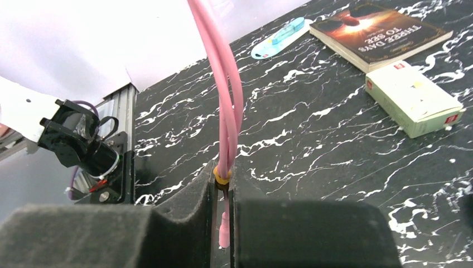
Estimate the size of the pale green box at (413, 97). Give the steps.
Actual size ≈ 11.3 cm
Edge pixels: (384, 66), (442, 128)
Size in pixels = √((442 − 384)² + (128 − 66)²) = 85 px
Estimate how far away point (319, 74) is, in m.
0.446
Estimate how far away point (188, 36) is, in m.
0.678
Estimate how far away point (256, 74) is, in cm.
51.9
